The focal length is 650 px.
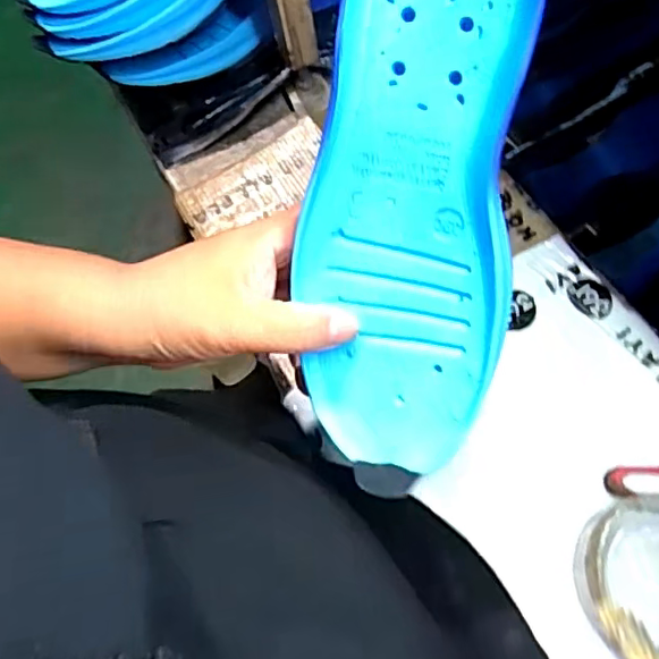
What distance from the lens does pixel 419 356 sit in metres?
0.310

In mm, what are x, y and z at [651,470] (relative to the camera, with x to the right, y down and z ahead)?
(212, 91, 429)

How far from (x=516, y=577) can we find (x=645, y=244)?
300 millimetres

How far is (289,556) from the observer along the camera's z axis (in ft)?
0.965

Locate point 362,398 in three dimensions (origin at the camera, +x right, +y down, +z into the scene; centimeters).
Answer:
(1.7, 3.1, 32.1)

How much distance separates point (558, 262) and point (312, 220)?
26.2 centimetres

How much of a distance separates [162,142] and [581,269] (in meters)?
0.368

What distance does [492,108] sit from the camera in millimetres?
254

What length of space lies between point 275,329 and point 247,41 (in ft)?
1.133

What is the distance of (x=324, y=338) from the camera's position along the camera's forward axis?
0.298 meters

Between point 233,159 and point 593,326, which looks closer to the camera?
point 593,326

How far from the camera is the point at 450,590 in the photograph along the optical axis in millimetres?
424

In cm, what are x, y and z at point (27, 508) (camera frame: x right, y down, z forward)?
(-7.9, 4.5, 19.6)

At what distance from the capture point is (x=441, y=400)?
310mm

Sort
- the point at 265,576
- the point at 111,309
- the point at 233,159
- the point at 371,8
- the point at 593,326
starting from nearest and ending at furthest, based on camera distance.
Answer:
the point at 371,8
the point at 265,576
the point at 111,309
the point at 593,326
the point at 233,159

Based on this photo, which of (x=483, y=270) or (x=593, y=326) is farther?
(x=593, y=326)

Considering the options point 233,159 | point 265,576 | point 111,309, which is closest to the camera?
point 265,576

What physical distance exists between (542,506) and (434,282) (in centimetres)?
21.7

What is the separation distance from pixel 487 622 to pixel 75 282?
303 mm

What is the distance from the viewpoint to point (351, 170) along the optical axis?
0.284 metres

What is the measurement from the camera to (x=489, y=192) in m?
0.270

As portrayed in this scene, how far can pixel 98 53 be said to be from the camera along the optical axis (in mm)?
495

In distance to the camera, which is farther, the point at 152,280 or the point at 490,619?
the point at 490,619
